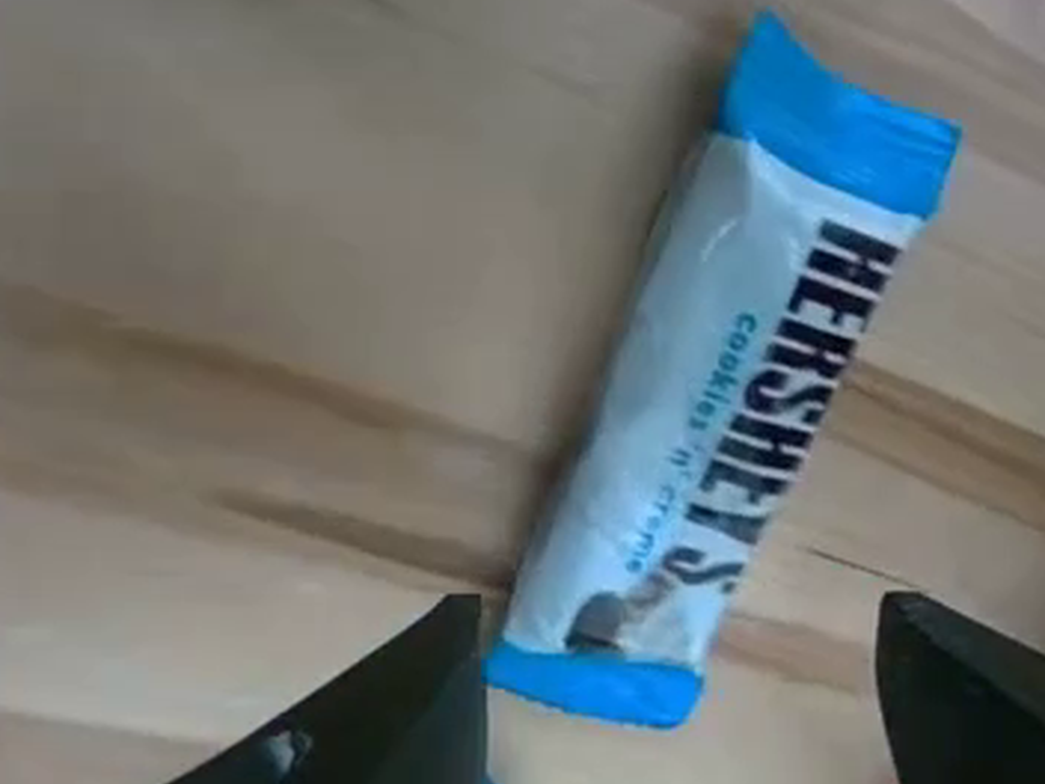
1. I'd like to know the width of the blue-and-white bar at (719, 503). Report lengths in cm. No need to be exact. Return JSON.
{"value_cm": 3}
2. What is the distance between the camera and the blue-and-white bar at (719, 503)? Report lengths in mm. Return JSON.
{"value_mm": 128}
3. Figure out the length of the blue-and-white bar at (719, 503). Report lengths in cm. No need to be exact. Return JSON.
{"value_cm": 9}
